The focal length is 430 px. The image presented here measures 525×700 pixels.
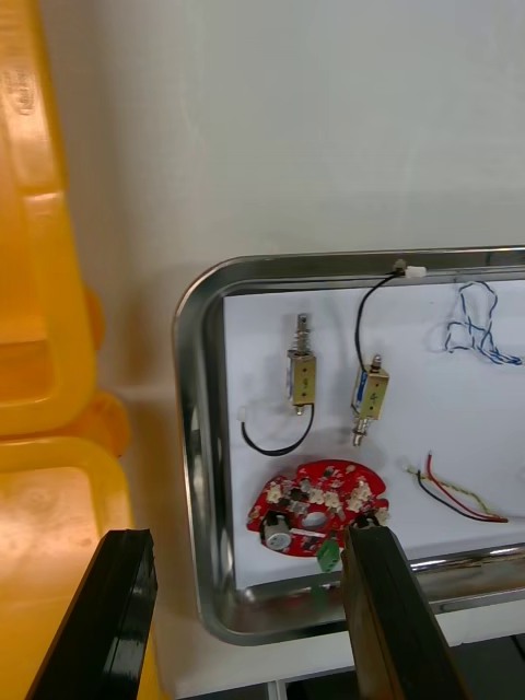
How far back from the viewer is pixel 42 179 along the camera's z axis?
14.7 centimetres

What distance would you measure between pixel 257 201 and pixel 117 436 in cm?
14.8

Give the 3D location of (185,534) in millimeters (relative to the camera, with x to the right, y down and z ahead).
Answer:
(-44, 129, 284)

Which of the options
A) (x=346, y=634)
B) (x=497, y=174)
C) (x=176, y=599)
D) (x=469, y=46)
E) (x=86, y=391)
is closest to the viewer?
(x=86, y=391)

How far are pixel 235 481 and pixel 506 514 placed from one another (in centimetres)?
21.7

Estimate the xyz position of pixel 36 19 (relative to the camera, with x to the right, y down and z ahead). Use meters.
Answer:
(-0.069, -0.103, 0.136)

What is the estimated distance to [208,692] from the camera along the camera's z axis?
34.0 centimetres

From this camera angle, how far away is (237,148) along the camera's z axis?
218 millimetres

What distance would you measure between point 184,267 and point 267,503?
15.6cm

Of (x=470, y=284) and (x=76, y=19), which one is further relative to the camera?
(x=470, y=284)

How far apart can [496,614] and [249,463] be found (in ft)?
0.922

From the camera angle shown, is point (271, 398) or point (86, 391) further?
point (271, 398)

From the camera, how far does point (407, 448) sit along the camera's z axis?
0.290 m

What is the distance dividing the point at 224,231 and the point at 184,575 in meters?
0.232

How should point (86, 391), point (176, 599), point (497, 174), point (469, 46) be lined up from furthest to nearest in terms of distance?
point (176, 599)
point (497, 174)
point (469, 46)
point (86, 391)

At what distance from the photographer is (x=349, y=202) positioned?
235mm

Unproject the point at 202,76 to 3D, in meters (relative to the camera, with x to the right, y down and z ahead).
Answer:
(-0.024, -0.127, 0.205)

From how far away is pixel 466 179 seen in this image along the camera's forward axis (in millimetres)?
243

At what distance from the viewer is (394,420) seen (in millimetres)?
281

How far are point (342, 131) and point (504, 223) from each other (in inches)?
4.54

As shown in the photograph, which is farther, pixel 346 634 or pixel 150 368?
pixel 346 634

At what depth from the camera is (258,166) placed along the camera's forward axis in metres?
0.222

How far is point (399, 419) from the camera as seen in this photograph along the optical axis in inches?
11.08
